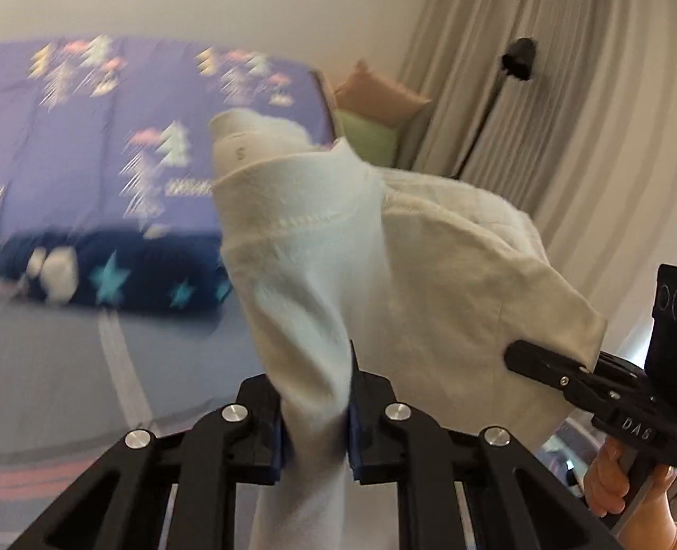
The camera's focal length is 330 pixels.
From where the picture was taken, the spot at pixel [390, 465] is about 66 millimeters away.
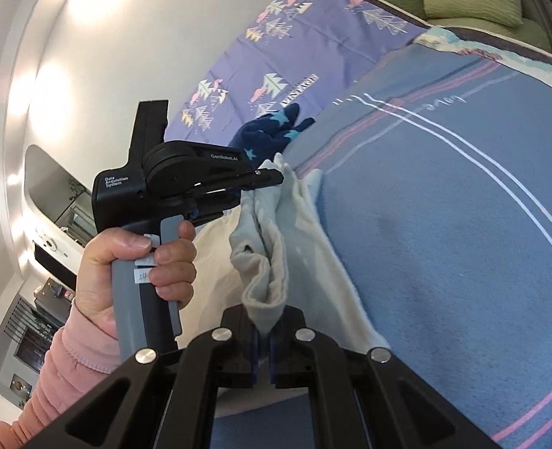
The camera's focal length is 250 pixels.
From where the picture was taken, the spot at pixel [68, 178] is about 2800 millimeters away.
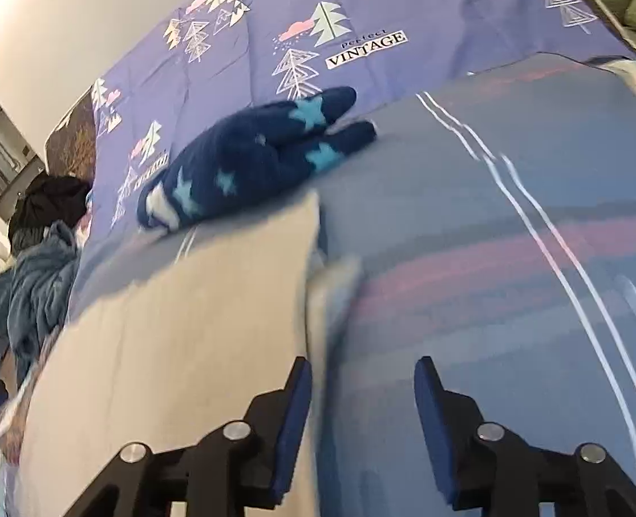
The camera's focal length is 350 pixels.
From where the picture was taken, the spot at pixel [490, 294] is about 167 millimeters away.
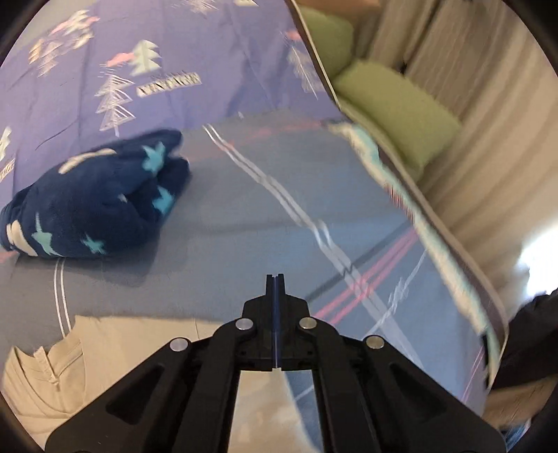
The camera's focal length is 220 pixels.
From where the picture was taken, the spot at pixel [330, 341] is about 67 millimeters away.
